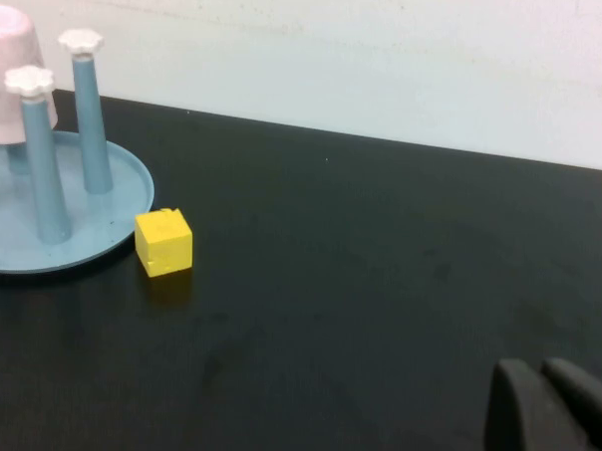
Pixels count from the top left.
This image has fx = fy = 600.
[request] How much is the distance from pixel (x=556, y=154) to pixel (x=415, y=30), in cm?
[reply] approx 17.3 centimeters
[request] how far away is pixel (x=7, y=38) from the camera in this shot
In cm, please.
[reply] Looks like 34.6 centimeters.
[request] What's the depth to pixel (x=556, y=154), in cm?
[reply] Approximately 54.1 centimeters.
